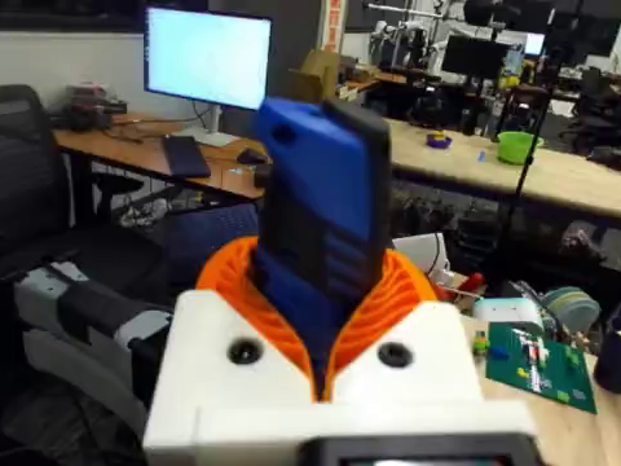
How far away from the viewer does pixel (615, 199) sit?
2.08 meters.
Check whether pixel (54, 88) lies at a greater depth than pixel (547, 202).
Yes.
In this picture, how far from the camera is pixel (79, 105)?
2.19 meters.
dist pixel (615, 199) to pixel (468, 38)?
3.57 meters.
